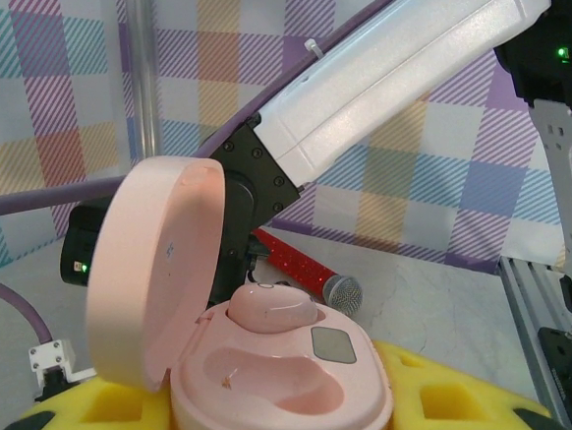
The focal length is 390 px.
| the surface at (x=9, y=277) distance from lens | 528 mm |
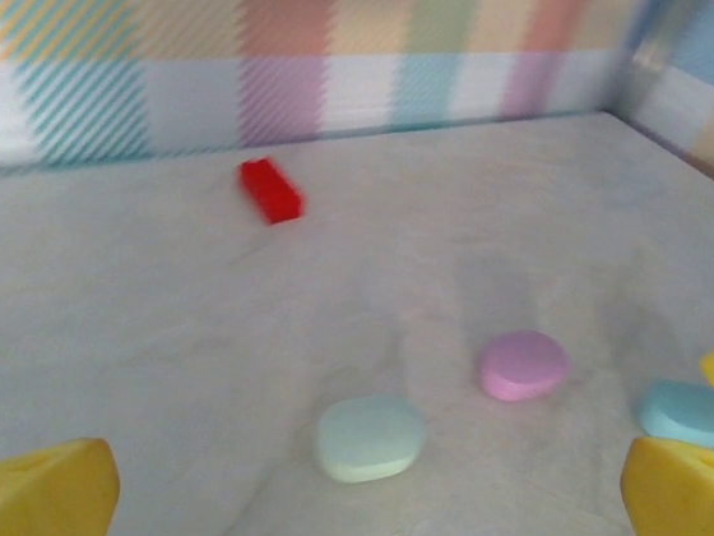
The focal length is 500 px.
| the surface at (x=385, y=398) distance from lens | 280 mm |
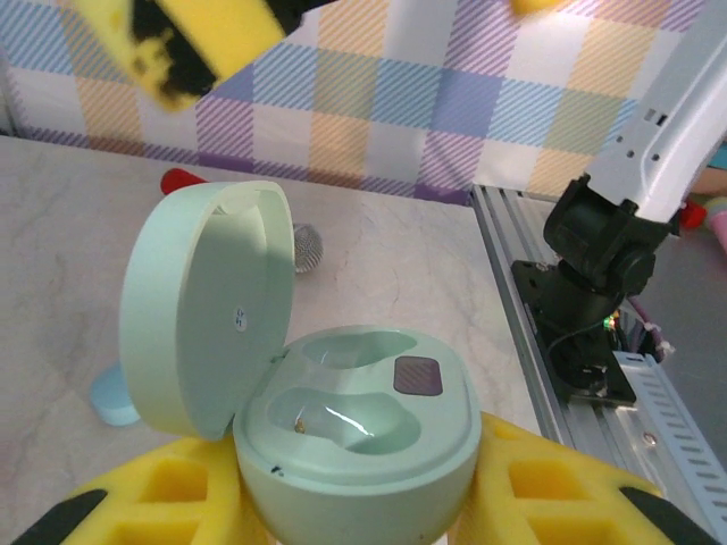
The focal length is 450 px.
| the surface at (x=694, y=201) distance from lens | 692 mm |
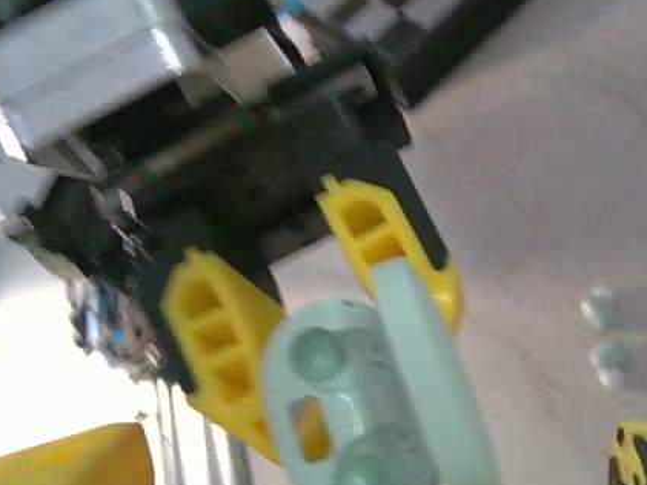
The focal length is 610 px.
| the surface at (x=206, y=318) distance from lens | 167 mm |
